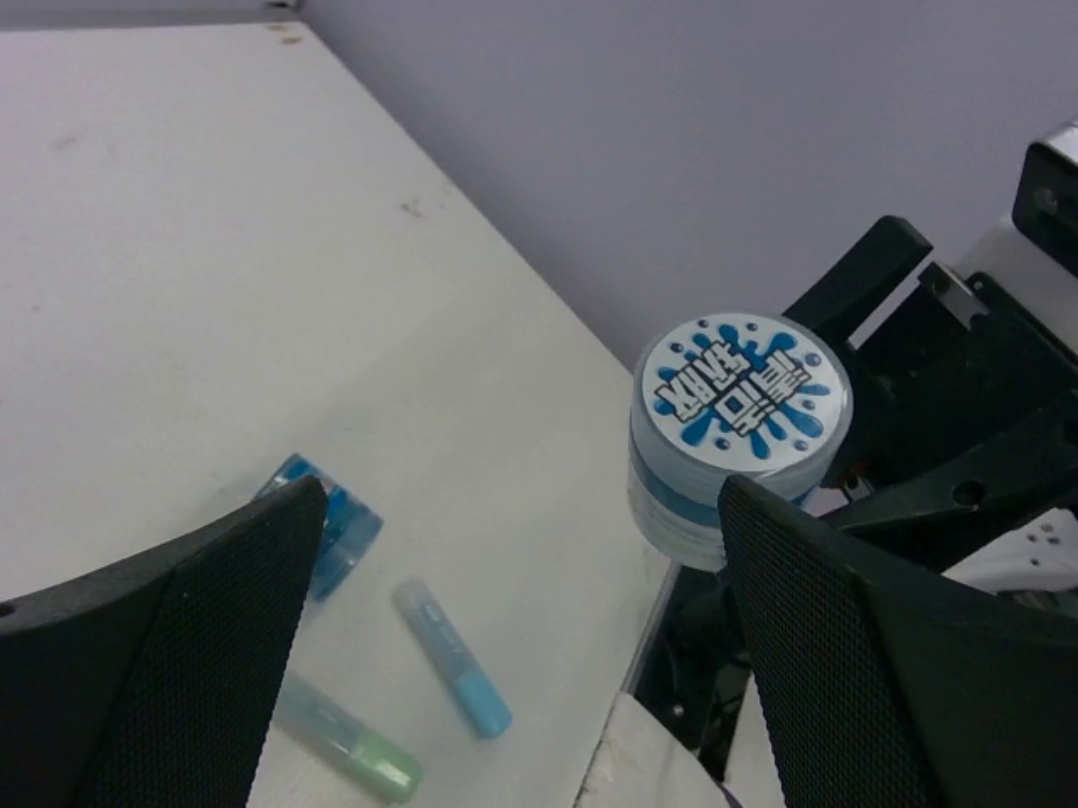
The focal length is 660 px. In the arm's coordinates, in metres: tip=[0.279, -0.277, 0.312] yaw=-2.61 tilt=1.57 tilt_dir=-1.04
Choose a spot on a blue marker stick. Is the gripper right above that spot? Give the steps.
Blue marker stick: pixel (458, 669)
Going straight down, the gripper lands at: (178, 776)
Gap right in the image ≈ 0.148 m
Gap up in the image ≈ 0.082 m
Image right, in the arm's axes = (cos(yaw), sin(yaw)) = (cos(-2.61), sin(-2.61)) = (-0.862, -0.507)
Image up, in the arm's axes = (-sin(yaw), cos(yaw)) = (0.507, -0.862)
Move = gap right × image right + gap up × image up = 0.148 × (-0.862, -0.507) + 0.082 × (0.507, -0.862) = (-0.086, -0.146) m
Goal = tip + move = (0.279, -0.277) + (-0.086, -0.146) = (0.193, -0.423) m
Length of the move = √((-0.086)² + (-0.146)²) = 0.169 m
Lined up (within 0.02 m)? 0.169 ≥ 0.02, so no
